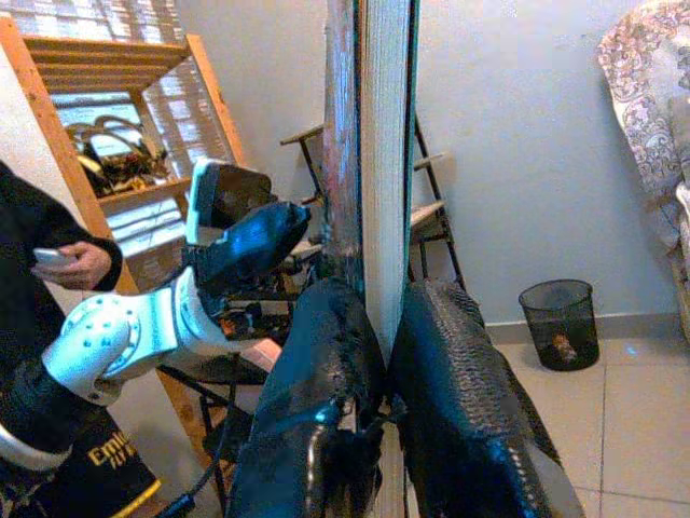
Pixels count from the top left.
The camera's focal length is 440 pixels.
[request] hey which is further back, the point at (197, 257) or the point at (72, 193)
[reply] the point at (72, 193)
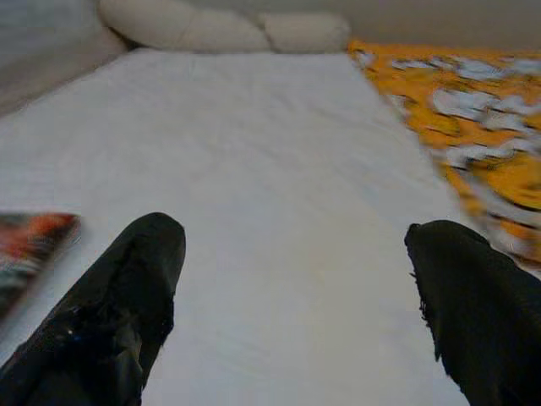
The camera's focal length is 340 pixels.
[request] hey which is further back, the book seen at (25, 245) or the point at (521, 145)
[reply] the point at (521, 145)
